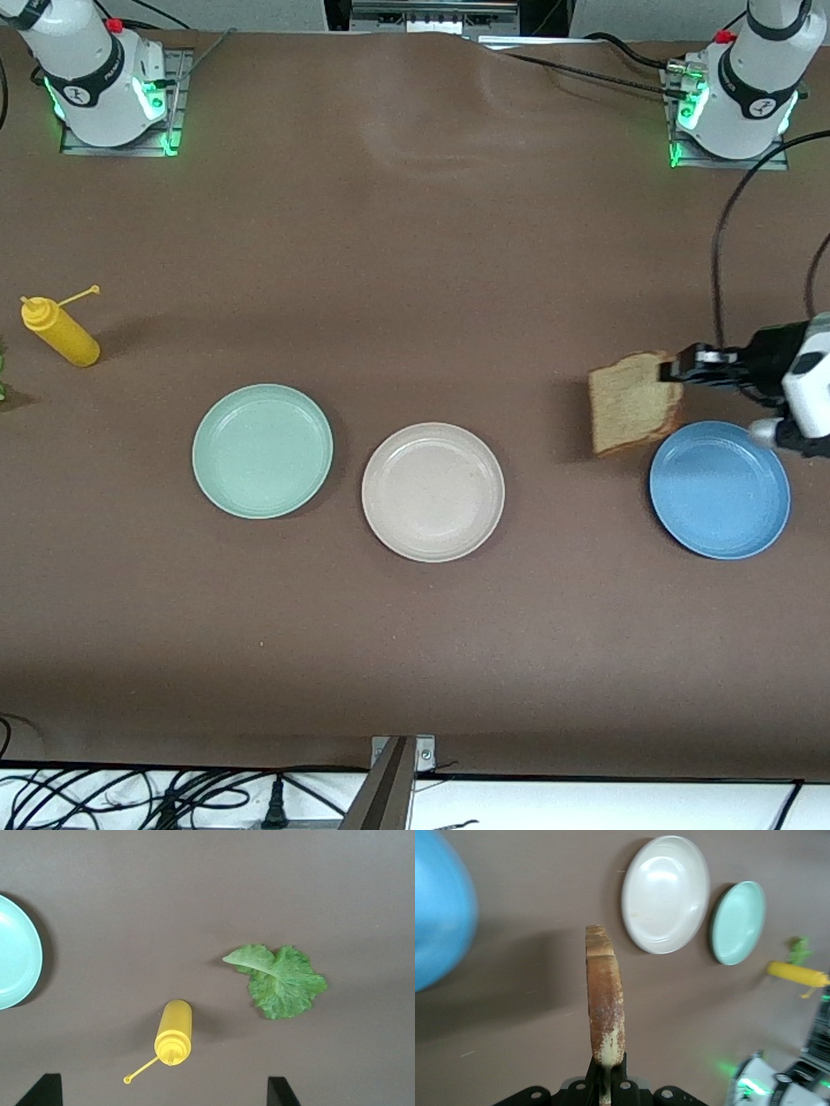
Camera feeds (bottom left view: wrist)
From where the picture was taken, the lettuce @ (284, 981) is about 55.1 cm away.
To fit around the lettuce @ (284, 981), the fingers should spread 10.8 cm.
